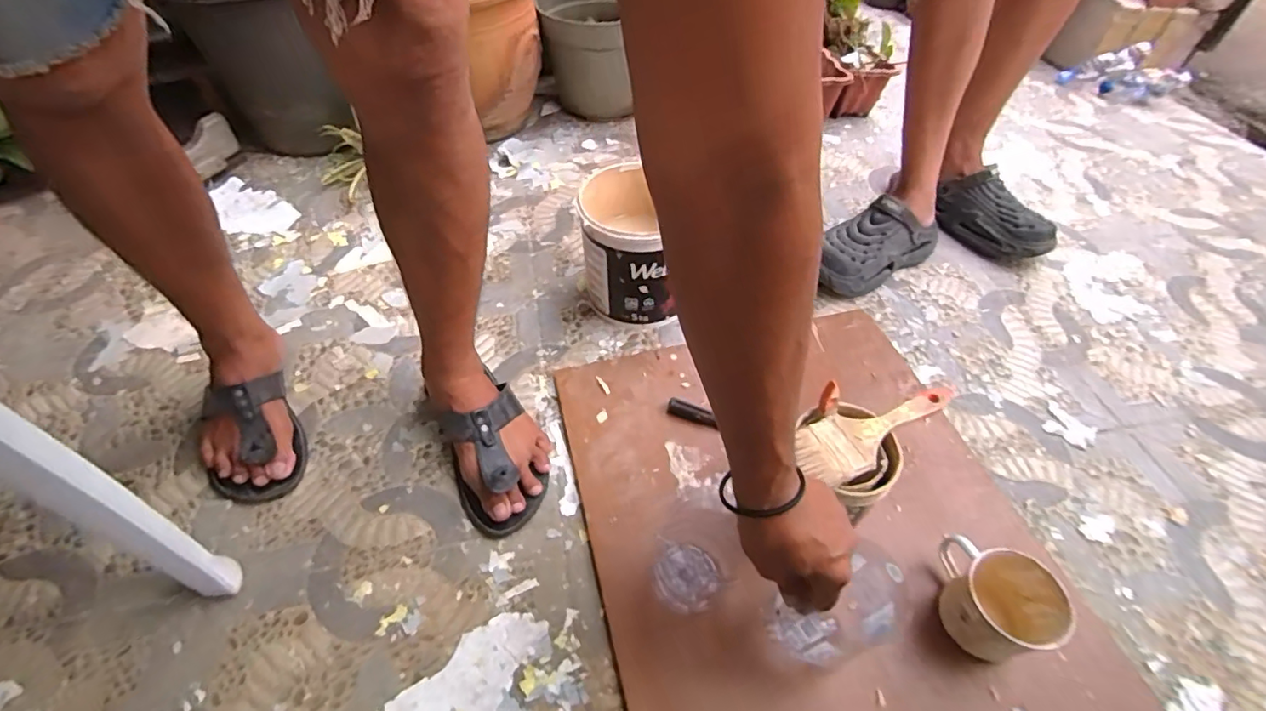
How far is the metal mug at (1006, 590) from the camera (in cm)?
56.0
